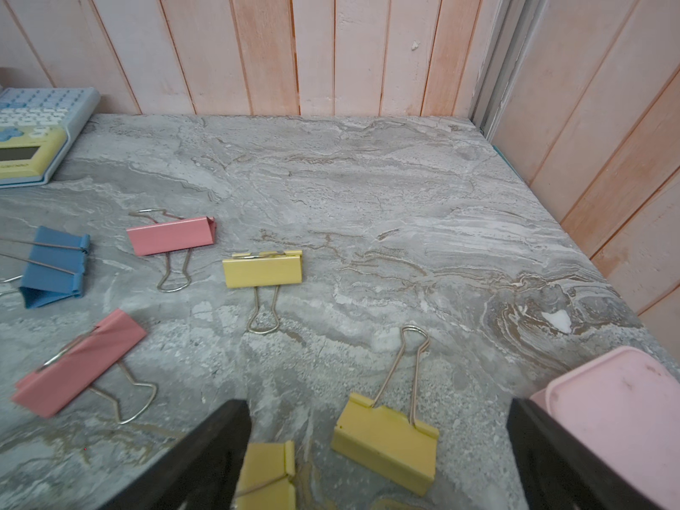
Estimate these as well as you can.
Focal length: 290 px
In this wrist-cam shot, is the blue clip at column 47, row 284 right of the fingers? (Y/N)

N

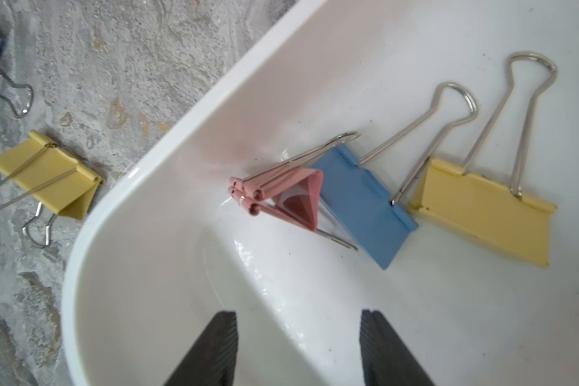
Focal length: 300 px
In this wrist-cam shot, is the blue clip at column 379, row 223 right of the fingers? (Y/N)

Y

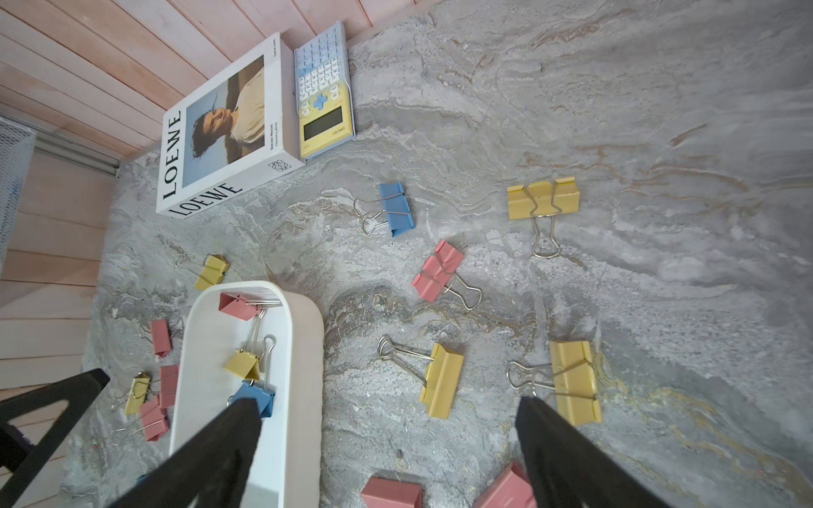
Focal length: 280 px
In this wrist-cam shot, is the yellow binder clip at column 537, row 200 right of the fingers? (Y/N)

Y

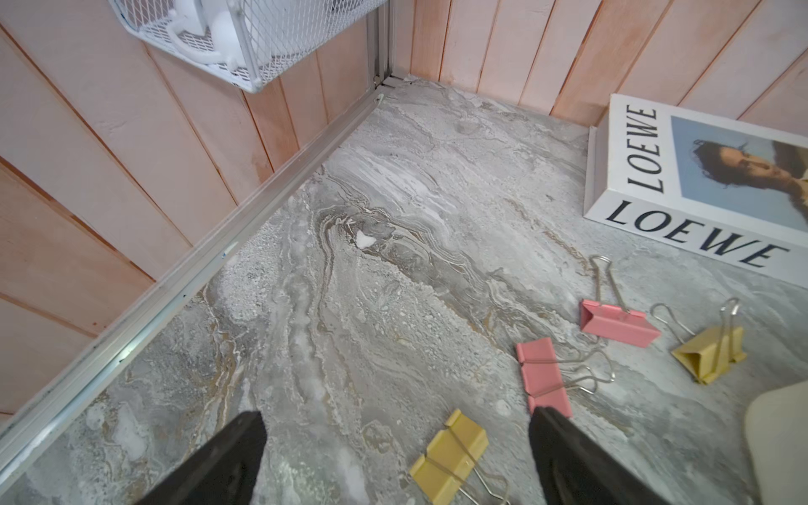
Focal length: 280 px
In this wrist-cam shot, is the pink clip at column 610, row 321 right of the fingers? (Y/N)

Y

